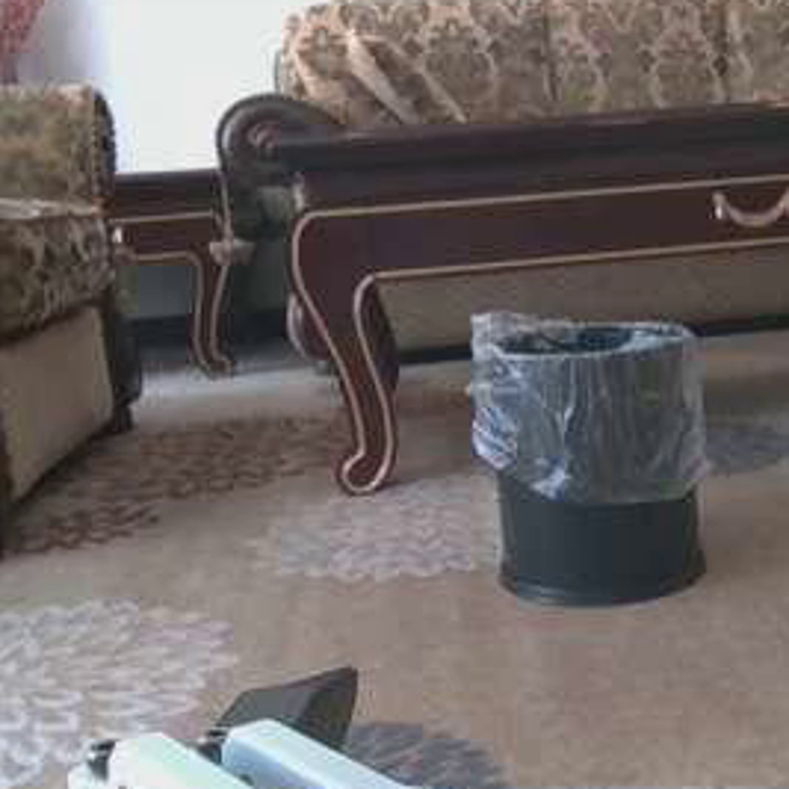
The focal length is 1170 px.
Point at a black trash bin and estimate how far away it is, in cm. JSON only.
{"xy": [586, 409], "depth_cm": 113.4}
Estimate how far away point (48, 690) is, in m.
1.066
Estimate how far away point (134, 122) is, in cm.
343.6
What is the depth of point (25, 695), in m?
1.063
